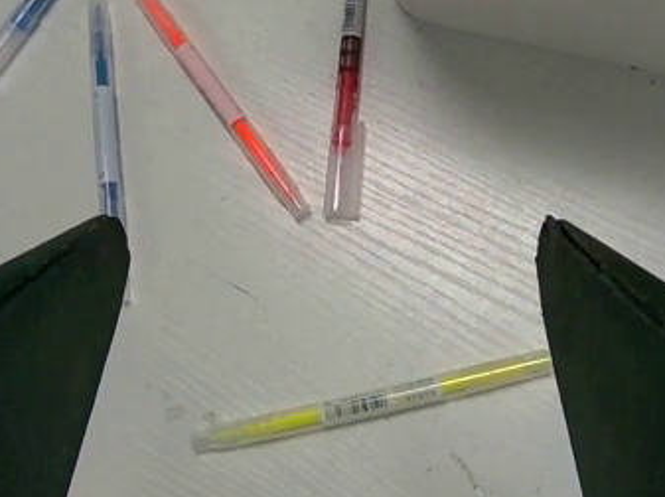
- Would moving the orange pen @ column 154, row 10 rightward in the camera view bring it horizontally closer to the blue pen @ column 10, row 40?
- No.
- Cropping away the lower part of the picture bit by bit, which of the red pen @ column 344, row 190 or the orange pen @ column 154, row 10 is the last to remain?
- The orange pen.
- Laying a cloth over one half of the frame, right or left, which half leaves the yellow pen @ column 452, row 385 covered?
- Right.
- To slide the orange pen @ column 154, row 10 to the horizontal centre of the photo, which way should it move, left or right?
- Right.
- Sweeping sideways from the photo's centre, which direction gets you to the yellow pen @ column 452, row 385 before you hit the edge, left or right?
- Right.
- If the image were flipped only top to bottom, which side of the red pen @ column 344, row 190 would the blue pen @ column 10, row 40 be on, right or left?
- Left.
